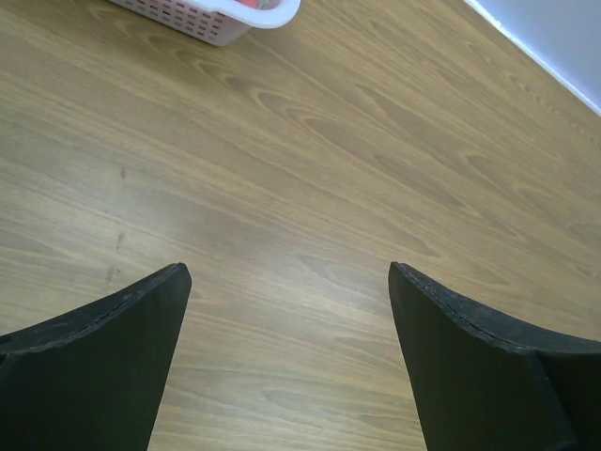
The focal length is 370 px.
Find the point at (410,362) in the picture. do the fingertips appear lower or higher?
higher

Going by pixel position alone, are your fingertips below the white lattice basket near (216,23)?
yes

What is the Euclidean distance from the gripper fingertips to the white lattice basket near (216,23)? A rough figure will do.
around 10 in

